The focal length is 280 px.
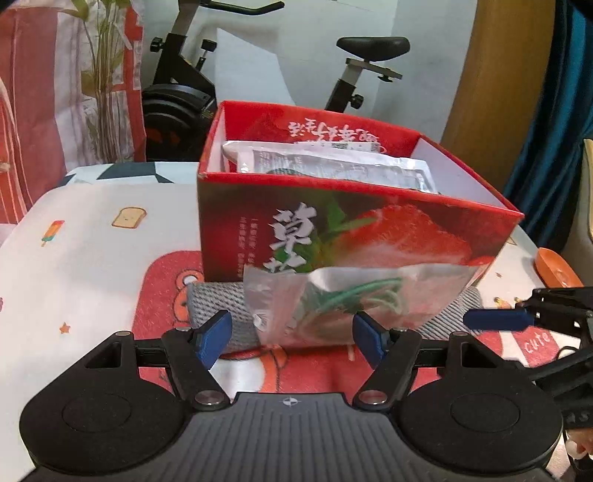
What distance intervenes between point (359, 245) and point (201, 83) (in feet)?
2.715

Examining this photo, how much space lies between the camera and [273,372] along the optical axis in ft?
0.647

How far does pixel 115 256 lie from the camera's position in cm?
25.5

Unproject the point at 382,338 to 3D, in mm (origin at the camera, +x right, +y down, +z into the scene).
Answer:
(36, 36, 103)

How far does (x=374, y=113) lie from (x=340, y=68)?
259 mm

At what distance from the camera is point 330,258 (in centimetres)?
20.2

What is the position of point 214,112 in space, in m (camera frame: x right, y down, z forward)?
(-0.247, -0.437, 0.782)

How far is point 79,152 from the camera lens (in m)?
0.405

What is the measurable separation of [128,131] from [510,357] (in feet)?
2.901

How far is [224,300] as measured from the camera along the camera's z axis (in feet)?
0.602

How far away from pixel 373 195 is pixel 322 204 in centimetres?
3.4

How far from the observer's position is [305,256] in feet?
0.647

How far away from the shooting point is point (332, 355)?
0.710ft

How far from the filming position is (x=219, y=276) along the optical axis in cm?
19.8

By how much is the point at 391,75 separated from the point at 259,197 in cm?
91.2

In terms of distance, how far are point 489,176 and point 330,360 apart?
856 millimetres

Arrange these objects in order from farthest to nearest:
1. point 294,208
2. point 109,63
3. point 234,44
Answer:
point 234,44
point 109,63
point 294,208

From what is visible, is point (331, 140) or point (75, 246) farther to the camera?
point (331, 140)

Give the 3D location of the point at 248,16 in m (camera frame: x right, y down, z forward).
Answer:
(-0.171, -0.919, 0.794)

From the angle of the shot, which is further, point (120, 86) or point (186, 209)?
point (120, 86)

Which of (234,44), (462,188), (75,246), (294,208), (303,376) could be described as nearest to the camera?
(294,208)

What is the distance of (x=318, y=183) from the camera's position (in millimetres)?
161
